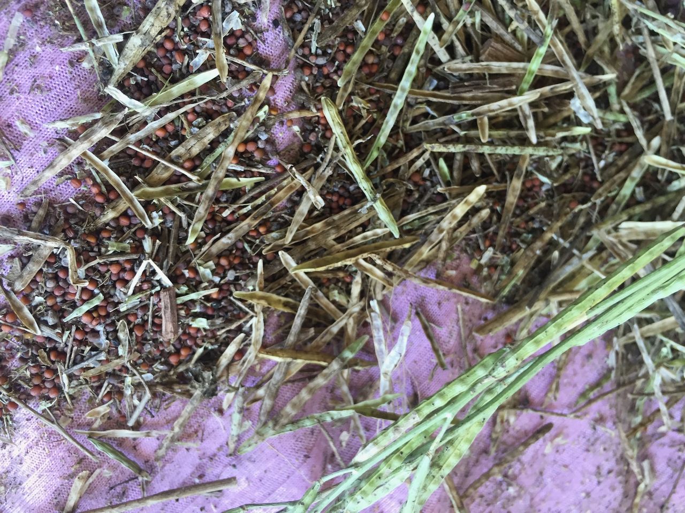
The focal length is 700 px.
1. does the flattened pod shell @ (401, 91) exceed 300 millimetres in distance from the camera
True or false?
false
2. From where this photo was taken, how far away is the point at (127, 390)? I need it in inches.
approx. 6.9 inches
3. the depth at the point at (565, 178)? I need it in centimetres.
approx. 18.5 centimetres
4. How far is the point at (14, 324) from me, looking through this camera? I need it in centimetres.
approx. 16.7 centimetres
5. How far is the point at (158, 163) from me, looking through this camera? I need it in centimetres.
approx. 16.7 centimetres
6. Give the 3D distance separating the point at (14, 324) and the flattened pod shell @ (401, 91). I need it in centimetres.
approx. 10.9 centimetres
